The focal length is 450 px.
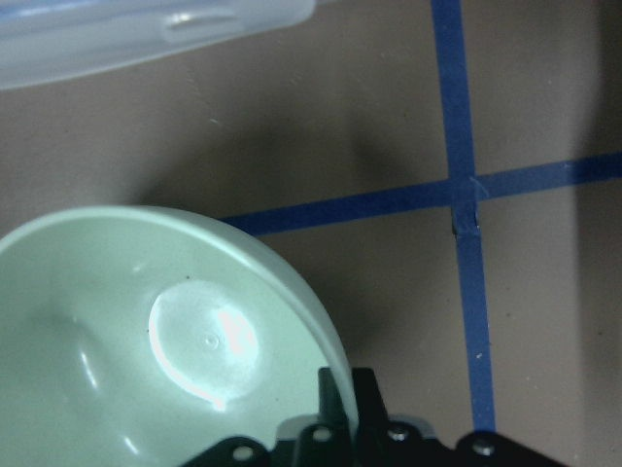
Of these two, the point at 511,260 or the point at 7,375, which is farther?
the point at 511,260

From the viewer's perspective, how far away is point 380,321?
191mm

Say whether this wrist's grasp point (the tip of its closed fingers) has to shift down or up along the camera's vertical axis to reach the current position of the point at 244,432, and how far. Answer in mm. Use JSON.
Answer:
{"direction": "down", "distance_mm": 23}

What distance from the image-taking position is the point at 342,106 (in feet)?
0.548

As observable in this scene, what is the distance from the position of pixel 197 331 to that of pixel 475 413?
0.128 metres

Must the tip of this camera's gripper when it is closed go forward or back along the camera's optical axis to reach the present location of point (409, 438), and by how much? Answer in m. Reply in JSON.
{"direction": "back", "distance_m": 0.049}

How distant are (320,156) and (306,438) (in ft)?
0.331

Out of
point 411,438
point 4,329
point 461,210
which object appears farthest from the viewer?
point 461,210

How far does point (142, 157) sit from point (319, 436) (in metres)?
0.124

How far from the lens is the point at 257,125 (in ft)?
0.560

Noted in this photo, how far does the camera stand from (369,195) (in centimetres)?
17.6

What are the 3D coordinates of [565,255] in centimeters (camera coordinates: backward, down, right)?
(-17.9, 0.9, 10.0)

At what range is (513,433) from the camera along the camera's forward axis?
0.205 metres

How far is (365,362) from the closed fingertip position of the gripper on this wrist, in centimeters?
3.9

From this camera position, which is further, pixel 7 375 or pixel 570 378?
pixel 570 378

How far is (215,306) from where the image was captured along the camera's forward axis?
0.571ft

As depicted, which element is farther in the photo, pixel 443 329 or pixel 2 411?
pixel 443 329

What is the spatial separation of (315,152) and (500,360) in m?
0.119

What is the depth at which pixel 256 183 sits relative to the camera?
177mm

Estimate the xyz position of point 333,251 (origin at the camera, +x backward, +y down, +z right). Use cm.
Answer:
(-18.3, 0.7, 0.8)

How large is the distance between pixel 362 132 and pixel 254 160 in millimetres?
43

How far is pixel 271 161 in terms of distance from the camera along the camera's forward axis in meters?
0.174

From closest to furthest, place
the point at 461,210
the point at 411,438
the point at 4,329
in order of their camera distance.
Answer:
1. the point at 411,438
2. the point at 4,329
3. the point at 461,210

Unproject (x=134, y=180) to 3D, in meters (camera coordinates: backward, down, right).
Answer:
(-0.180, -0.021, -0.071)

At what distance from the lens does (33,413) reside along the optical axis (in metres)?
0.161

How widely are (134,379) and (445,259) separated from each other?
13.4 cm

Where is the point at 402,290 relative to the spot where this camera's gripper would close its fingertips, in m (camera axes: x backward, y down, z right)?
(-0.027, -0.034, 0.025)
